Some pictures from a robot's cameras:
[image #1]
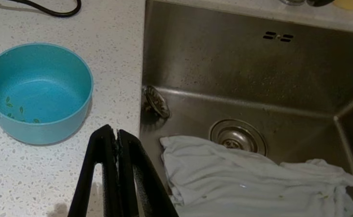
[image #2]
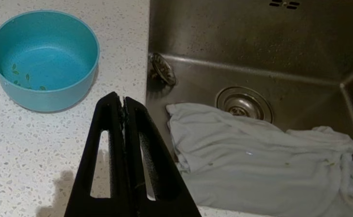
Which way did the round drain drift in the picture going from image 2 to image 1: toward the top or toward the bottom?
Toward the bottom.

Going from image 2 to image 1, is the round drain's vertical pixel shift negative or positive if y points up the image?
Negative.

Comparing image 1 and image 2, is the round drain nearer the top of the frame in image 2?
Yes.

